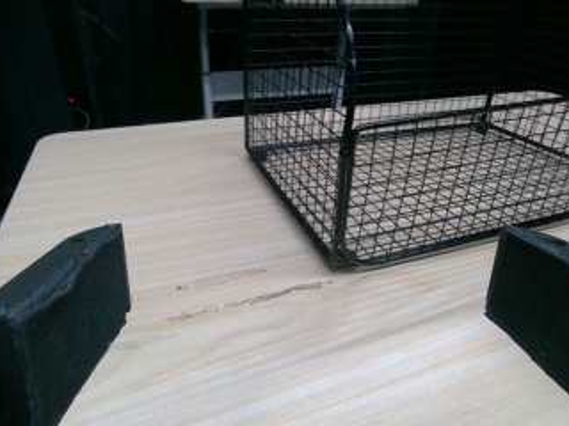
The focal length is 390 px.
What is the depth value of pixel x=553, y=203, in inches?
13.3 in.
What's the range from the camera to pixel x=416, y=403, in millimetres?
174 mm.
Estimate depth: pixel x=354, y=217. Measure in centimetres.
30.7 cm.
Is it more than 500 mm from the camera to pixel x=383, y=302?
No.
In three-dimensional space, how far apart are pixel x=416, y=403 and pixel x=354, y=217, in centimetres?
15.7 cm.
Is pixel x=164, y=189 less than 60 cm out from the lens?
Yes.
